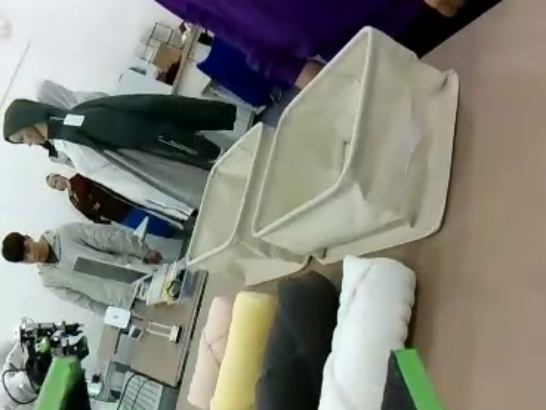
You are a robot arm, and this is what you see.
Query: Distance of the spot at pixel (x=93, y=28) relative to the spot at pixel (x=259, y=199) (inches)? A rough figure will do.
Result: Straight line: 202 in.
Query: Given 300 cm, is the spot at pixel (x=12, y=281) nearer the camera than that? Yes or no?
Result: no
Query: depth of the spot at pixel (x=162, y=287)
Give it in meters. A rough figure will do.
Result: About 2.62 m from the camera.
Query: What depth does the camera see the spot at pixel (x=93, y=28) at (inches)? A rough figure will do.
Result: Roughly 206 in from the viewpoint.
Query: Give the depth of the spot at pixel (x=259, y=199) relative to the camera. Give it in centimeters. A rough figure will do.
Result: The camera is 80 cm from the spot at pixel (x=259, y=199).
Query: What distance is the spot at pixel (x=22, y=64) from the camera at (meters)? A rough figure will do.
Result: It's about 5.49 m away.
